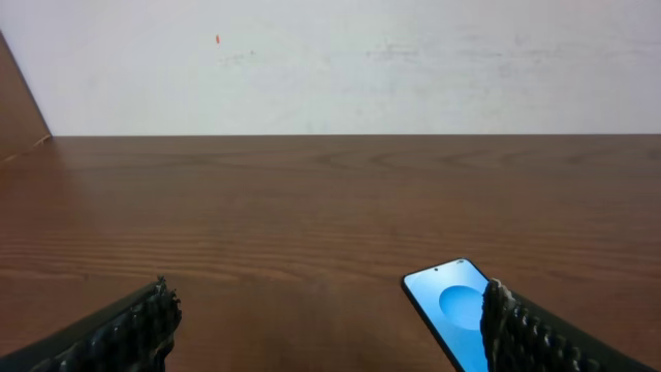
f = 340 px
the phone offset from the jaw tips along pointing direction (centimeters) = 15.6
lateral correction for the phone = right
